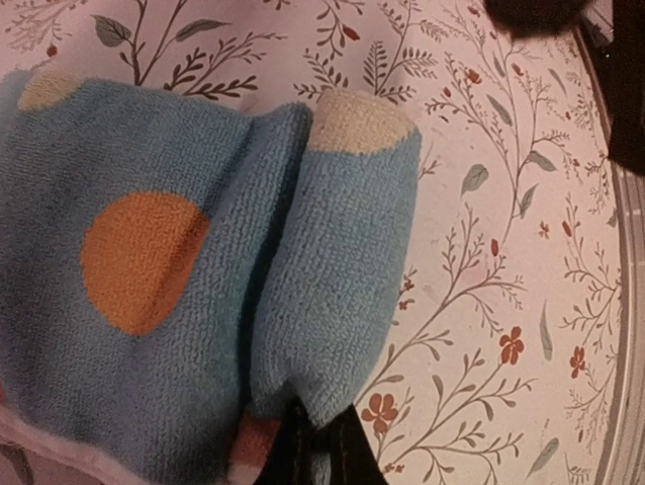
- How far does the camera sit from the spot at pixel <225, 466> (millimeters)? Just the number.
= 83
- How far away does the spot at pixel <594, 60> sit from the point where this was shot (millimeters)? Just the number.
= 261
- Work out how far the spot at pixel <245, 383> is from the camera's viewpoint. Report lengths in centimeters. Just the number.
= 8.8
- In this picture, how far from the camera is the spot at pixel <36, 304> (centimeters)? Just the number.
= 7.8
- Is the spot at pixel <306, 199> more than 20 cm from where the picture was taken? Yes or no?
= no
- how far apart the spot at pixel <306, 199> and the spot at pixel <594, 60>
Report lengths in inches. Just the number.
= 15.7
